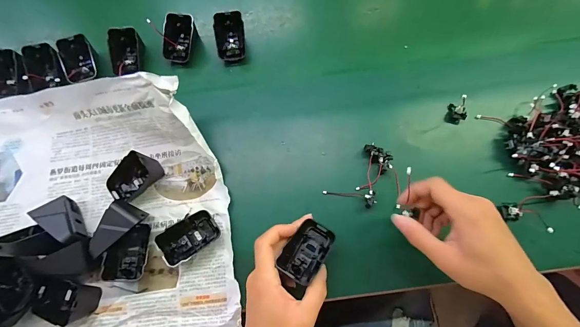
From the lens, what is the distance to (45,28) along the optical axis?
753mm

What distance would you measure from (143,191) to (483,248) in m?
0.386

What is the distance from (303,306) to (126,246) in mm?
235

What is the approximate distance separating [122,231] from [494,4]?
1000mm

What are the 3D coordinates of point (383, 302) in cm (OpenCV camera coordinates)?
(14.6, 21.7, 45.2)

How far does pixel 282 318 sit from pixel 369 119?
0.286m

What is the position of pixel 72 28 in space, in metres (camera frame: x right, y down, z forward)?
(-0.578, -0.358, 0.769)

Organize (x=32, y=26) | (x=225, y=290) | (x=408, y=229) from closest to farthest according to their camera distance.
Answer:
(x=408, y=229)
(x=225, y=290)
(x=32, y=26)

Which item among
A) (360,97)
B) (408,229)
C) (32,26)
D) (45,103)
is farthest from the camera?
(32,26)

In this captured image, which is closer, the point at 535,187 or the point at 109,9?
the point at 535,187

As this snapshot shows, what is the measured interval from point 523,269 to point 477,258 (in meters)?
0.040

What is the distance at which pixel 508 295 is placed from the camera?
254 mm

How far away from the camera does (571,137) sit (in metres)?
0.356

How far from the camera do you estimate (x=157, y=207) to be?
385 millimetres

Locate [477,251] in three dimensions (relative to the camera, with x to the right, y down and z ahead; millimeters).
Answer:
(167, 78, 259)

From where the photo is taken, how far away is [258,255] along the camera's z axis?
0.299 meters

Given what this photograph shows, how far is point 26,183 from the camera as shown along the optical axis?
40.1 cm

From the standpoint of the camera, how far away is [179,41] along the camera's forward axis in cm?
44.7

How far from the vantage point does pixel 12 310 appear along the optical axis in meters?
0.322

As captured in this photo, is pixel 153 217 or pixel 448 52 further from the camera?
pixel 448 52

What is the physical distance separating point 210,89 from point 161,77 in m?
0.103

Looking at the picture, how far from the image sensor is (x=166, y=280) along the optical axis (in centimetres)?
35.7
